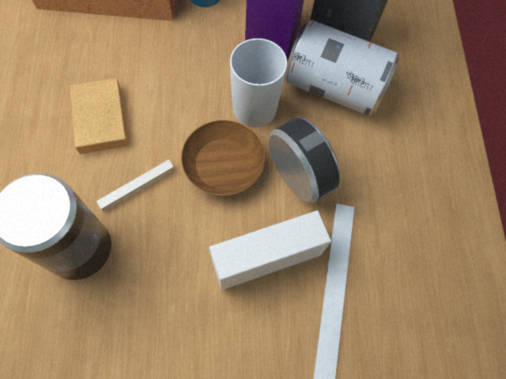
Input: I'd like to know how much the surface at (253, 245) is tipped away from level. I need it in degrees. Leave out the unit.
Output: 0
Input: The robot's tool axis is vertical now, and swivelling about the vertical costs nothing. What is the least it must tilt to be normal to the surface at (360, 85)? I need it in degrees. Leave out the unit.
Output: 53
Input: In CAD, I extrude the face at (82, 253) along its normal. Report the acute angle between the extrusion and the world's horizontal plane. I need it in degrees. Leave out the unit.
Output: 0
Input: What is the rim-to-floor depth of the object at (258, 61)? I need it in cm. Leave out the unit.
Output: 8.6
